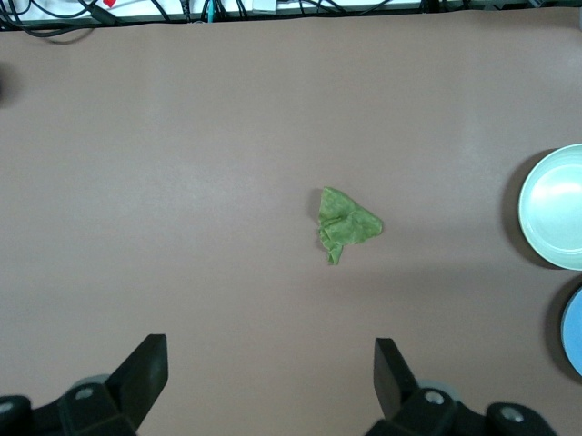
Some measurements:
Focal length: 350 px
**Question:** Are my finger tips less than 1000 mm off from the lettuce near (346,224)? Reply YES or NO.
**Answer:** YES

